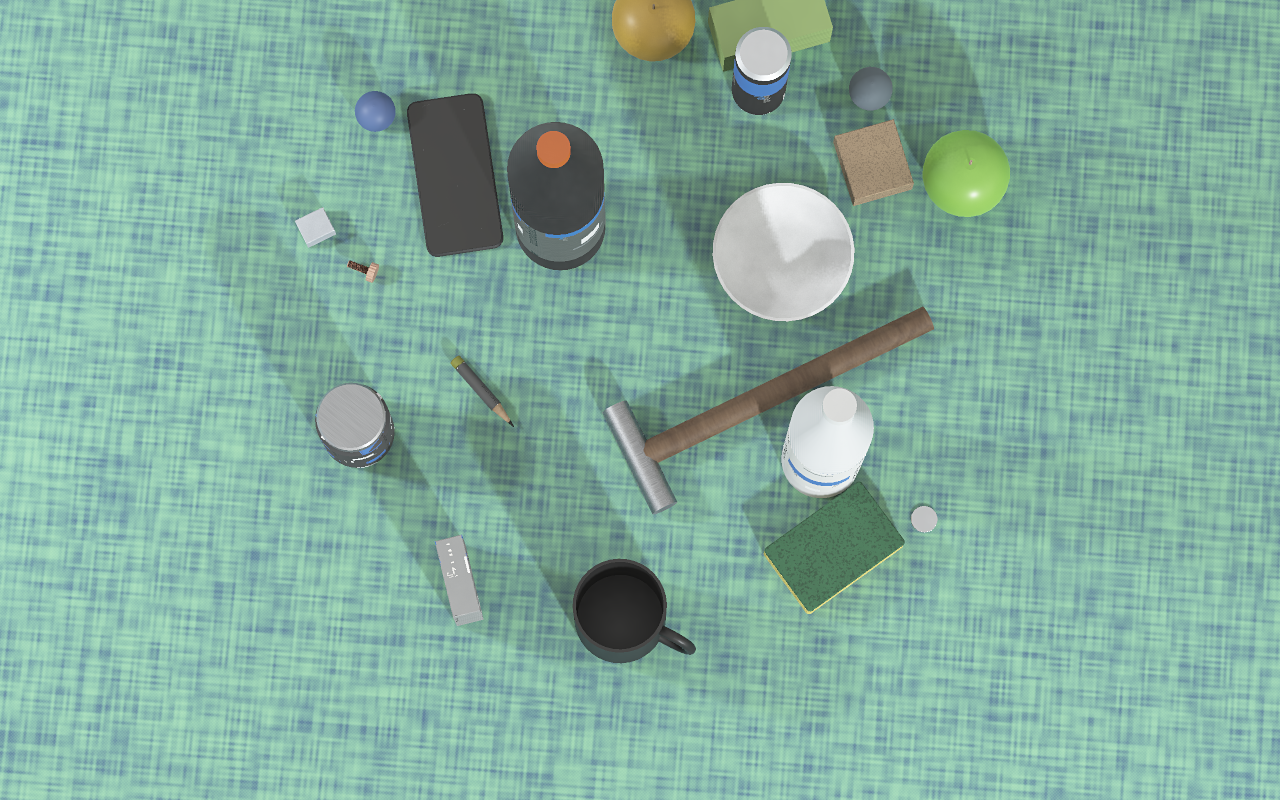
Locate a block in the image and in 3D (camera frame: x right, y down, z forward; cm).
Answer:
[315, 227], at (-31.5, -16.7, 328.3)

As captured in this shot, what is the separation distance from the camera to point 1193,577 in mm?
3244

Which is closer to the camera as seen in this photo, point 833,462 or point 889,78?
point 833,462

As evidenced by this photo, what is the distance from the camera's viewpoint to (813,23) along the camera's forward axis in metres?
3.287

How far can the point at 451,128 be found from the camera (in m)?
3.311

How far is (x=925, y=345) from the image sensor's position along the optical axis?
3283mm

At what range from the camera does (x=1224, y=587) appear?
3243 millimetres

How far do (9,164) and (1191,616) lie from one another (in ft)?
4.032

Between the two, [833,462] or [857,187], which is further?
[857,187]

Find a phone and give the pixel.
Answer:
(455, 175)

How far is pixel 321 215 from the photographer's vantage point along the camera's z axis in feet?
10.778

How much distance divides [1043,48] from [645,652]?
0.718 m

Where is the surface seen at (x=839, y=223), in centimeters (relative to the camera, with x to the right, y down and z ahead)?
(19.3, -17.1, 327.7)

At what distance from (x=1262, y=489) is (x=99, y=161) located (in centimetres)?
117.5

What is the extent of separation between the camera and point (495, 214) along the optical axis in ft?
10.815

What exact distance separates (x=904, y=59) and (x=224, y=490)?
0.788 meters

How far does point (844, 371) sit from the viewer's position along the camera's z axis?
3262mm

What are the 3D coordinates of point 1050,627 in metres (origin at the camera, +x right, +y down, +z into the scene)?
(0.393, 0.218, 3.236)
